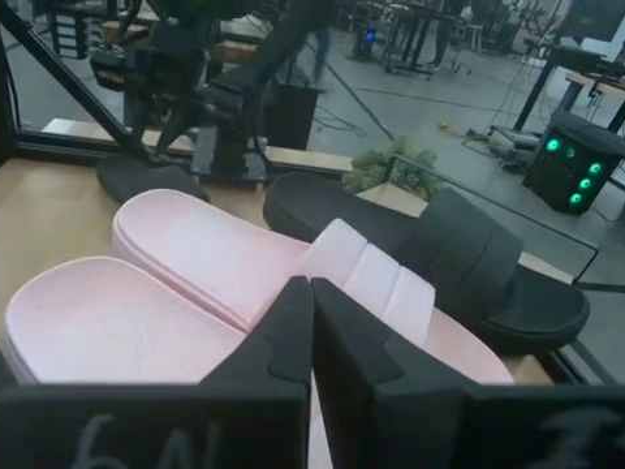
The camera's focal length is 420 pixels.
1. Which is farther out, the surface at (x=619, y=156) or the surface at (x=141, y=328)?
the surface at (x=619, y=156)
2. Range to the surface at (x=82, y=147) (centimeters)?
67.7 centimeters
3. depth of the surface at (x=565, y=137)
Answer in centimeters.
334.3 centimeters
4. From where the camera stands, is the surface at (x=296, y=104) or the surface at (x=104, y=259) closer?
the surface at (x=104, y=259)
5. What is the Euclidean distance between the surface at (x=141, y=328) and the surface at (x=296, y=104) (centimeters)?
259.1 centimeters
6. Guess how far the surface at (x=225, y=173) is from the lens. Answer in centimeters.
70.0 centimeters
7. In the actual world, the surface at (x=619, y=156) is how far from the surface at (x=225, y=173) (centimeters)?
334.0 centimeters
